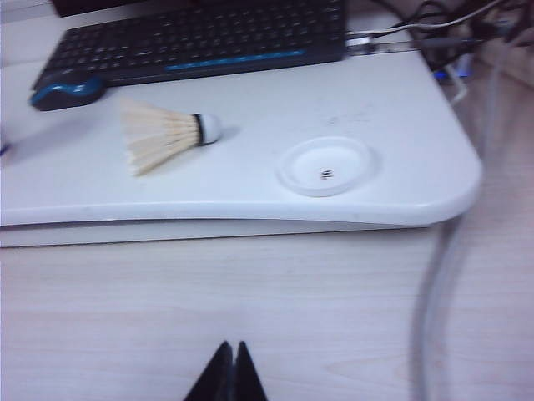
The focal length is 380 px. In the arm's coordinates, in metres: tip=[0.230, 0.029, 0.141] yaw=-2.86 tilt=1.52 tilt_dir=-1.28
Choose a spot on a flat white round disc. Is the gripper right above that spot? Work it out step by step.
Flat white round disc: at (326, 165)
Where the gripper would land: below the picture
Gap right in the picture ≈ 0.035 m
Gap up in the picture ≈ 0.197 m
Picture right, in the arm's axes = (cos(yaw), sin(yaw)) = (cos(-2.86), sin(-2.86)) = (-0.961, -0.278)
Picture up, in the arm's axes = (-sin(yaw), cos(yaw)) = (0.278, -0.961)
Move = gap right × picture right + gap up × picture up = 0.035 × (-0.961, -0.278) + 0.197 × (0.278, -0.961) = (0.021, -0.199) m
New position = tip + move = (0.230, 0.029) + (0.021, -0.199) = (0.251, -0.170) m
Distance to move = √(0.021² + (-0.199)²) = 0.200 m
Lined up (within 0.02 m)? 0.200 ≥ 0.02, so no
